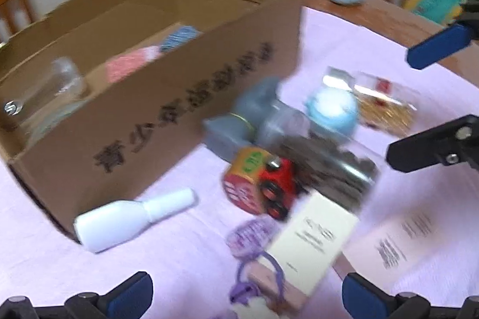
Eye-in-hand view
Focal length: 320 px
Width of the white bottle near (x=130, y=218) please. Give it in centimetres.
2.6 centimetres

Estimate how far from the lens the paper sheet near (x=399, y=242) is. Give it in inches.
7.9 inches

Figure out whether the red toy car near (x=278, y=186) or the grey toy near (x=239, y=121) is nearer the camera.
The red toy car

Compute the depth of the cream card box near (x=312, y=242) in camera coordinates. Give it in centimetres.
20.8 centimetres

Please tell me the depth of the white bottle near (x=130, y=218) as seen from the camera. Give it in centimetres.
22.4 centimetres

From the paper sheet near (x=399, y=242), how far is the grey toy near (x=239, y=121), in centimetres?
14.9 centimetres

